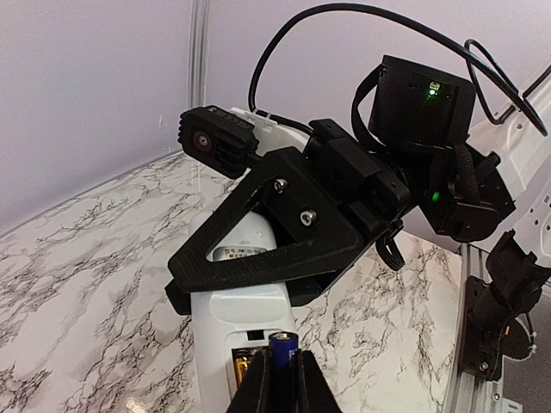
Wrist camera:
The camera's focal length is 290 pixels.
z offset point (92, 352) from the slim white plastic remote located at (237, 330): 151 mm
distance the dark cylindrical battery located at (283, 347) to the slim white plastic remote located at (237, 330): 27 mm
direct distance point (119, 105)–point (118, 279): 407 mm
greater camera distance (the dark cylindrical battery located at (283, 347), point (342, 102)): point (342, 102)
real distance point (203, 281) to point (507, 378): 422 mm
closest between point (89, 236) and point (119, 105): point (89, 236)
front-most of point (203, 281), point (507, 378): point (203, 281)
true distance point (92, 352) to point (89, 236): 223 mm
